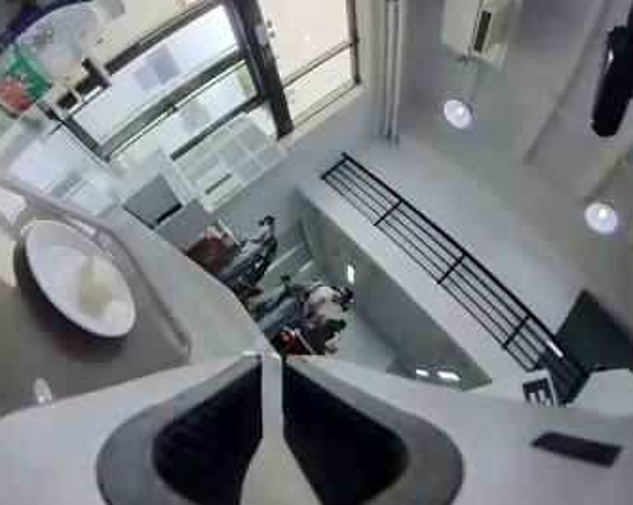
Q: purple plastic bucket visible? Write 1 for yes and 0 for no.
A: 0
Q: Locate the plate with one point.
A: (59, 280)
